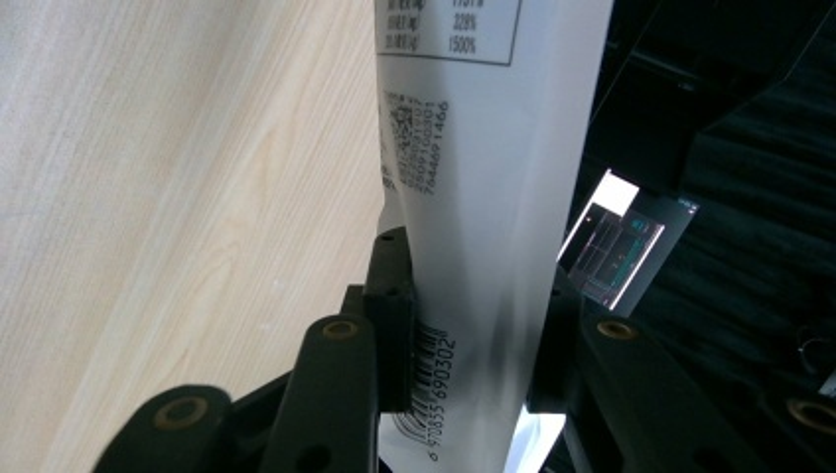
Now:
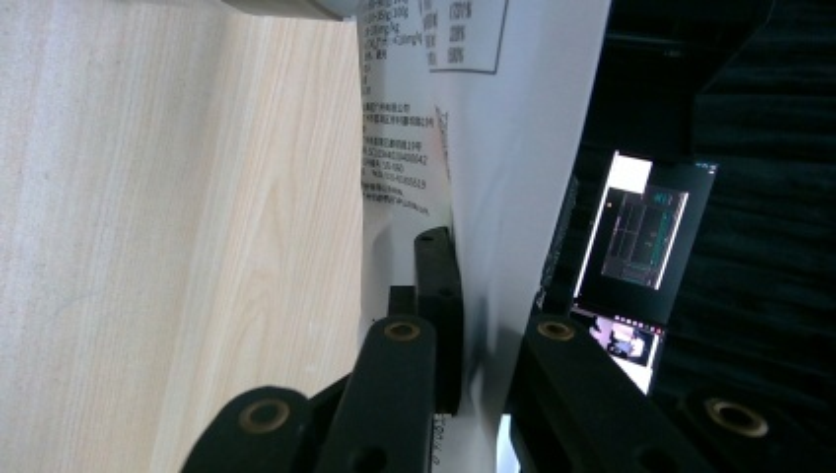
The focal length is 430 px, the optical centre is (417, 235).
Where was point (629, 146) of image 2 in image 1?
[623, 168]
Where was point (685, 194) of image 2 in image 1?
[661, 226]
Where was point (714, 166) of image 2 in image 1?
[695, 207]
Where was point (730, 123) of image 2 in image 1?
[720, 168]
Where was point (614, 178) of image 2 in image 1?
[599, 194]
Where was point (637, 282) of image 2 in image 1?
[595, 299]
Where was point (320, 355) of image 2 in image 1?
[278, 315]
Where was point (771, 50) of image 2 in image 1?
[777, 108]
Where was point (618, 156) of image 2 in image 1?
[609, 174]
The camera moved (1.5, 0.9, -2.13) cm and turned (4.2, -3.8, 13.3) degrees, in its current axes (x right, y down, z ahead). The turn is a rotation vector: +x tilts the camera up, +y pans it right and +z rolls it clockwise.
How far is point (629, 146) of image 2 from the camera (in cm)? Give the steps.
In image 1: (623, 168)
Lens distortion: small
With the camera's turn undone = (623, 168) rotated by (-4.2, 3.8, -13.3) degrees = (638, 148)
Disparity in x = 638 − 629 = 9 px, too small to triangulate
Estimated depth ≈ 143.5 cm
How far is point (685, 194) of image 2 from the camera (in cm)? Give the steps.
In image 1: (661, 226)
Lens distortion: small
With the camera's turn undone = (661, 226) rotated by (-4.2, 3.8, -13.3) degrees = (694, 196)
Disparity in x = 694 − 685 = 9 px, too small to triangulate
Estimated depth ≈ 138.8 cm
